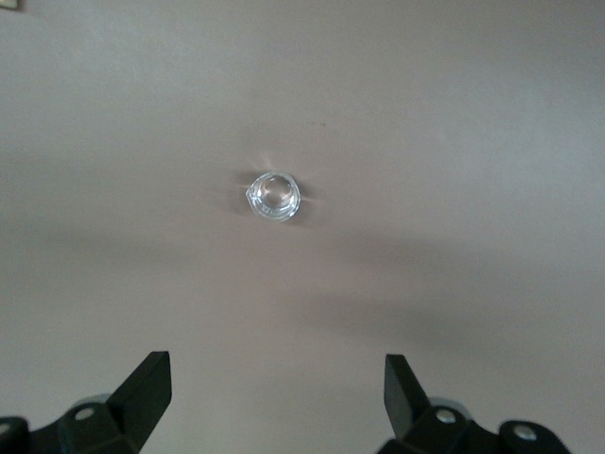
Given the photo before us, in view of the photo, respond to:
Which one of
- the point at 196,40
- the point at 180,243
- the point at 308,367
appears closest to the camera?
the point at 196,40

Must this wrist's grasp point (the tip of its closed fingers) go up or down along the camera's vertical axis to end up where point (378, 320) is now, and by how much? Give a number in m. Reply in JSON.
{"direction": "down", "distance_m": 0.052}

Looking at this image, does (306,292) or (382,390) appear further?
(382,390)

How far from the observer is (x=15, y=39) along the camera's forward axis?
0.365m

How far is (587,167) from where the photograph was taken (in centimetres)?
40.9

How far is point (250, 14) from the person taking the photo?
1.199ft

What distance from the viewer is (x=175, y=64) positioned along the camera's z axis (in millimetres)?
374

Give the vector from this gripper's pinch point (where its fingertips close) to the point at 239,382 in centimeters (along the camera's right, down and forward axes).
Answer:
(-7.1, 13.5, 29.7)

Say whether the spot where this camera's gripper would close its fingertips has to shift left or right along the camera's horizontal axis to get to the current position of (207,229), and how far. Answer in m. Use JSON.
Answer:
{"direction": "left", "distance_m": 0.099}

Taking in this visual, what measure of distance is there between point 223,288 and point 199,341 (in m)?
0.078

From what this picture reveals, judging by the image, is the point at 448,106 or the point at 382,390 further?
the point at 382,390

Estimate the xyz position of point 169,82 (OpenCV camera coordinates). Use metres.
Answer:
(-0.140, -0.152, 0.378)

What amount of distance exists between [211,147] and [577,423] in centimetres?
58.9

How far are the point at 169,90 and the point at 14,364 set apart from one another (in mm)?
386

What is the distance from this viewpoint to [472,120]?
39.4 cm

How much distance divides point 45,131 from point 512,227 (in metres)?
0.529

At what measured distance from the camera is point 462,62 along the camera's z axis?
38.1 cm

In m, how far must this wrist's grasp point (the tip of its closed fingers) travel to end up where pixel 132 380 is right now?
0.062

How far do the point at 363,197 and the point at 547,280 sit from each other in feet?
0.821

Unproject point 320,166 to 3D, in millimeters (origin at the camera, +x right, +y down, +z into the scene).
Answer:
(18, -68, 402)

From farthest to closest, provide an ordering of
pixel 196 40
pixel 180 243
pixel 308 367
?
1. pixel 308 367
2. pixel 180 243
3. pixel 196 40

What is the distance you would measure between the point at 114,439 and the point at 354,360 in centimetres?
39.7

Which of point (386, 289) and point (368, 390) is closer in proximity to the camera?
point (386, 289)

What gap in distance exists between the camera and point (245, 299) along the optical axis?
43.6 centimetres

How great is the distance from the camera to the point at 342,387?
18.35 inches

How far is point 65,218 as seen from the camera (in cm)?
40.8

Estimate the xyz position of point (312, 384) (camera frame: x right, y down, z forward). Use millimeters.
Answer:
(10, 198, 464)
